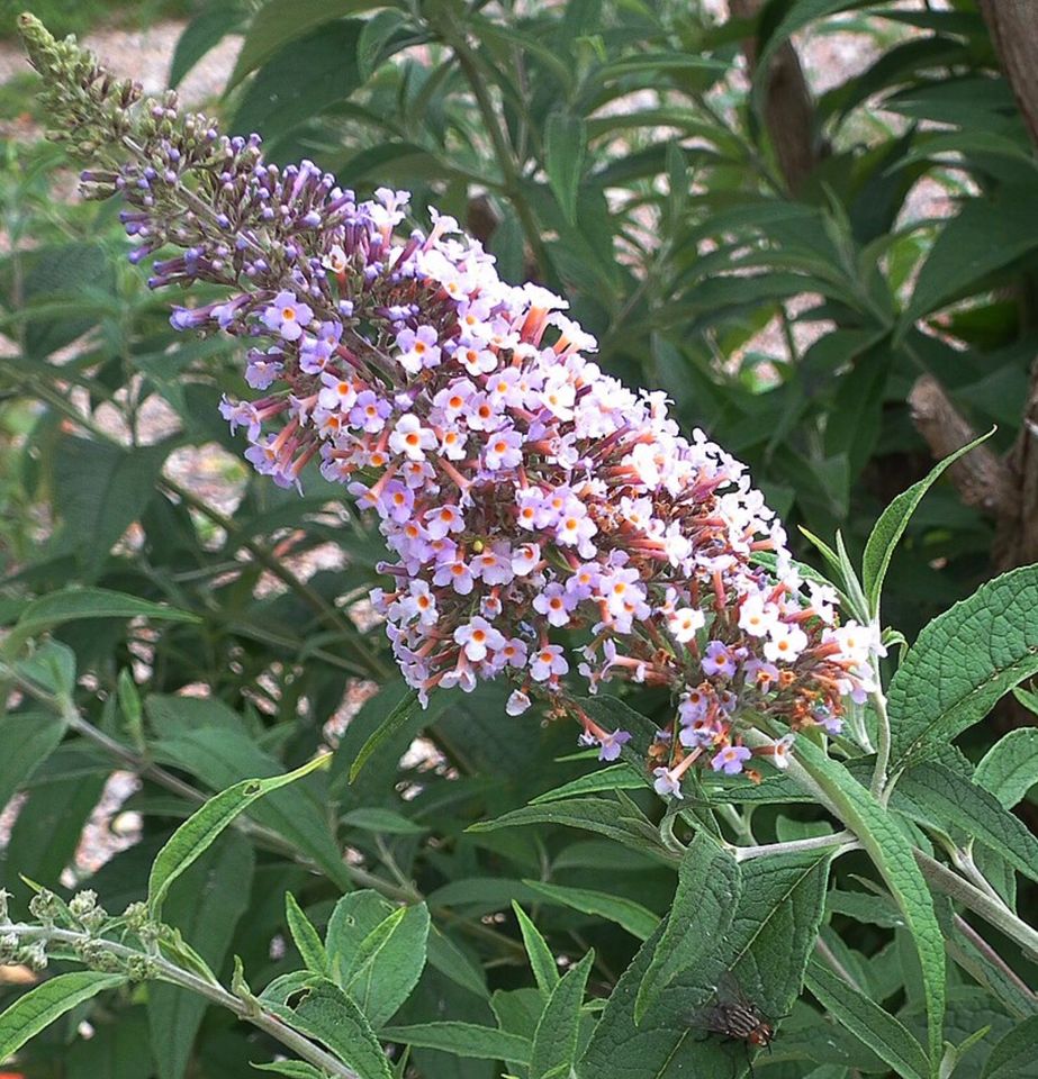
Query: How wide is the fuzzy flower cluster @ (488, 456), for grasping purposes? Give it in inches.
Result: 2.5 in wide.
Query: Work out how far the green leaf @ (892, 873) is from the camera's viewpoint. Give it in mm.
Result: Roughly 374 mm from the viewpoint.
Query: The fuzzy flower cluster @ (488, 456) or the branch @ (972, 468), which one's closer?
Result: Going with the fuzzy flower cluster.
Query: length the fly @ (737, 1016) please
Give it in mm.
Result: Approximately 14 mm.
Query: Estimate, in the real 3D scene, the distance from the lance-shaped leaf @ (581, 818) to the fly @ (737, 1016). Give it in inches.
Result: roughly 1.9 in
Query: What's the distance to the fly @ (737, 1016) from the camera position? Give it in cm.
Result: Maybe 40.7 cm.
